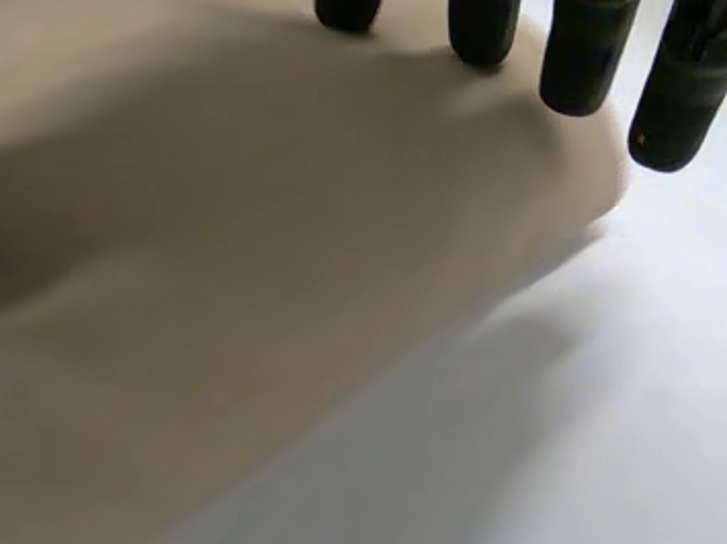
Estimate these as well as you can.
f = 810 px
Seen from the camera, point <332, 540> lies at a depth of 12.9 cm.
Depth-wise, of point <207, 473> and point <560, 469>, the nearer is point <207, 473>.
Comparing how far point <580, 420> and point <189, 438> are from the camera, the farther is point <580, 420>.
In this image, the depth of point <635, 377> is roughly 19.8 cm.
